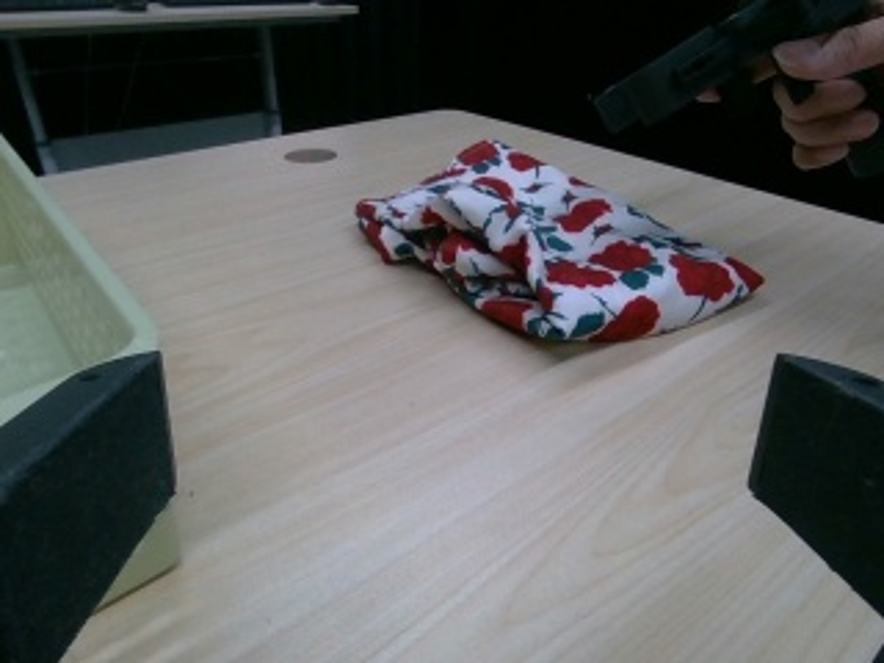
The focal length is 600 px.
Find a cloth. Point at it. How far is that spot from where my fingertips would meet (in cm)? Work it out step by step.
Where the fingertips would meet: at (460, 371), depth ~ 11.4 cm
Cloth: at (570, 274), depth ~ 29.3 cm
Forward = object depth - fingertip depth = 29.3 - 11.4 = 17.9 cm
Right of the fingertips ~ 6.9 cm
Down from the fingertips ~ -3.5 cm
Total distance = sqrt(forward**2 + right**2 + down**2) = sqrt(17.9**2 + 6.9**2 + (-3.5)**2) = 19.5 cm
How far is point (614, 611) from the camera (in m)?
0.177
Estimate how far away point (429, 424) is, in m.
0.248
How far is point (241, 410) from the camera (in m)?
0.254
